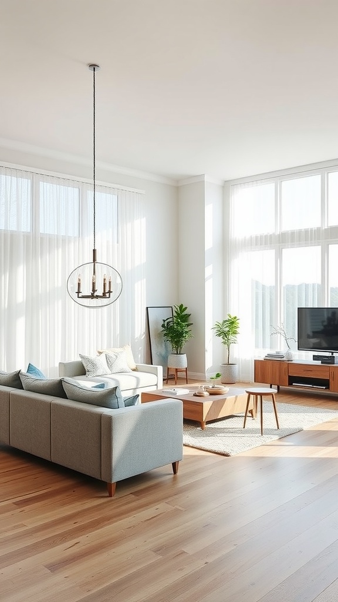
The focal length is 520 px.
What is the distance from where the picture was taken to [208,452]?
15.5ft

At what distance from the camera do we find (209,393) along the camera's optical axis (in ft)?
19.3

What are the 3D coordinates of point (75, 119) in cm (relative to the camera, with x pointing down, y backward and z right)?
(-213, -607, -109)

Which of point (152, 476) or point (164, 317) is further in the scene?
point (164, 317)

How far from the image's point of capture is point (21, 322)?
693 cm

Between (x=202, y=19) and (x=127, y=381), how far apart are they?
165 inches

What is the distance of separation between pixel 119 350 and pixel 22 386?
2.60 meters

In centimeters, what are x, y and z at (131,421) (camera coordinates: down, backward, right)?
(86, -369, -27)

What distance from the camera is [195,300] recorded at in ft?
30.1

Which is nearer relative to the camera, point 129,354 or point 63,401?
point 63,401

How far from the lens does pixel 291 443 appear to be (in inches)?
197

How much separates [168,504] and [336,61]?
12.9ft

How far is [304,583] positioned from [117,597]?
35.1 inches

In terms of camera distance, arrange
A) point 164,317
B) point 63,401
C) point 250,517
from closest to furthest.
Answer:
point 250,517 → point 63,401 → point 164,317

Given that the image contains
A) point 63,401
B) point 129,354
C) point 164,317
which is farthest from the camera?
point 164,317

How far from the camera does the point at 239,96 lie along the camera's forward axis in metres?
5.38

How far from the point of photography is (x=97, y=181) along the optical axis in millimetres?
8016

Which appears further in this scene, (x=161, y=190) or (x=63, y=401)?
(x=161, y=190)

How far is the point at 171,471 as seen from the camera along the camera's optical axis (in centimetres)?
420

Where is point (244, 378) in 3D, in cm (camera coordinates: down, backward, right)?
(135, -897, 130)

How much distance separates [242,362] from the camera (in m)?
9.04

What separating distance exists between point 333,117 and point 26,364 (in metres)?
4.95

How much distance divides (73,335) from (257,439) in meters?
3.50
